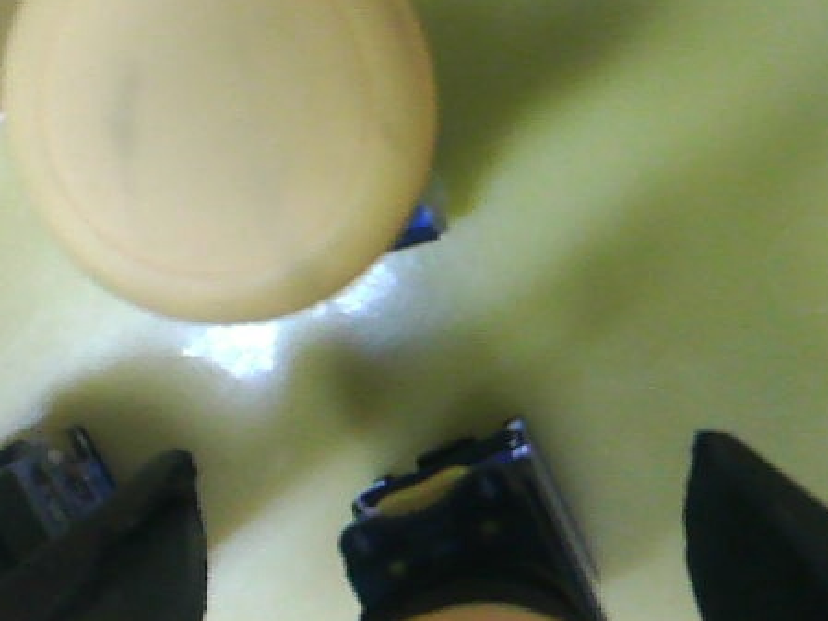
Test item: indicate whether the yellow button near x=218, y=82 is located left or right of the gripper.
Left, I think.
